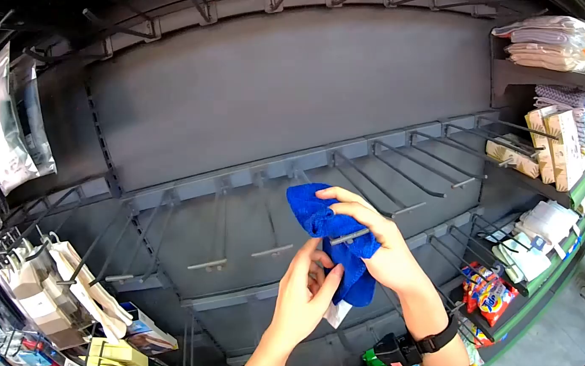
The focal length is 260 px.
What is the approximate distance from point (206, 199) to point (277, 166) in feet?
0.49

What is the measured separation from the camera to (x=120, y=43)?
29.6 cm

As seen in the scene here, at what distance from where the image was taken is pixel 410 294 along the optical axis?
0.784ft

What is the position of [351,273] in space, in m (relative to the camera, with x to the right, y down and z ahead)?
(0.062, 0.099, 0.267)

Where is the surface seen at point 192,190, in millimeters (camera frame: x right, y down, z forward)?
(-170, 15, 420)

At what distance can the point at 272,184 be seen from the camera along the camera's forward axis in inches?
17.96

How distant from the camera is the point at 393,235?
24.0 centimetres

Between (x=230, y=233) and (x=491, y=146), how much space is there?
70.1 centimetres

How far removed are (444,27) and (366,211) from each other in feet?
1.58

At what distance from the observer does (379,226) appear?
0.24 meters

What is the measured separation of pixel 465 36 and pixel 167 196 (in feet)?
2.37

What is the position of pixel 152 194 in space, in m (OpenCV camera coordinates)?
(-0.248, 0.024, 0.416)

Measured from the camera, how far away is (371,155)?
46.4 cm

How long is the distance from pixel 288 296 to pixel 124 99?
406mm

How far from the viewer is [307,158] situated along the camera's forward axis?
1.456 ft

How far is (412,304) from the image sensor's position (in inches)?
9.52

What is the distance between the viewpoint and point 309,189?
288 millimetres
